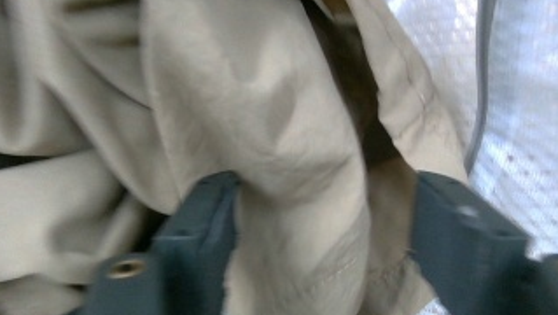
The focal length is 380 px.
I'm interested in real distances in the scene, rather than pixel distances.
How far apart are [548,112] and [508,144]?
0.028m

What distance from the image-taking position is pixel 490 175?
0.165 metres

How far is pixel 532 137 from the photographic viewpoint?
0.171m

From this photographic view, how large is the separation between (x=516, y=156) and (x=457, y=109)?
37 mm

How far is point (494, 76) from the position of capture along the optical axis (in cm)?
19.5

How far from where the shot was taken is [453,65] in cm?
20.3

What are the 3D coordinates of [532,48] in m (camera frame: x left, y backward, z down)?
(-0.136, -0.199, -0.059)

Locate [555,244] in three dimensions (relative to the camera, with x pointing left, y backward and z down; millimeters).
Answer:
(-108, -142, 34)

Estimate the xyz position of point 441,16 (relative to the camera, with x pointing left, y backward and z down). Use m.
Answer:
(-0.092, -0.214, -0.080)

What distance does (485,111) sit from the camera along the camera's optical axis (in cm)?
18.5

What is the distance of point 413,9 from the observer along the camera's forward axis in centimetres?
21.8

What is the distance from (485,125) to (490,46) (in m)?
0.055

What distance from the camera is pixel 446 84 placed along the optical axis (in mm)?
199

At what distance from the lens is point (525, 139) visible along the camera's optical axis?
0.171 m

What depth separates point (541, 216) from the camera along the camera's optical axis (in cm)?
15.0
